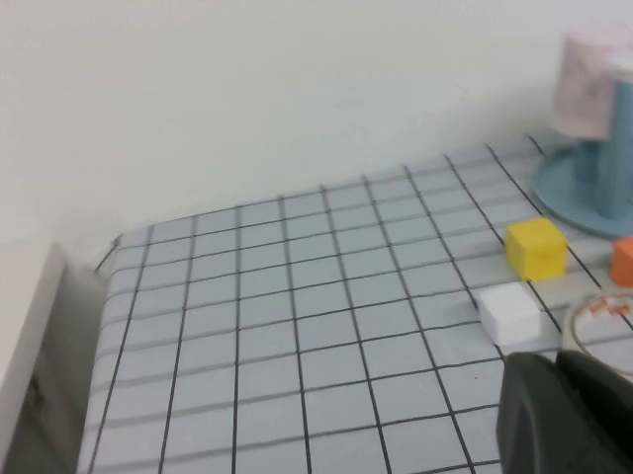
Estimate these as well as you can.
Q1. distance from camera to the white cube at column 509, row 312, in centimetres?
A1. That's 42.6 cm.

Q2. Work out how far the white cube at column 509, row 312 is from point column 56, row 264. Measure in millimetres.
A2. ~446 mm

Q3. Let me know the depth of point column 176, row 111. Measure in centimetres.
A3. About 59.9 cm.

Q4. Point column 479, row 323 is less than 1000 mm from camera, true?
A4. yes

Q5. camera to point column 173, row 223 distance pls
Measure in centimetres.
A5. 64.3 cm.

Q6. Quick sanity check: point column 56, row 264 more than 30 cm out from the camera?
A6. yes

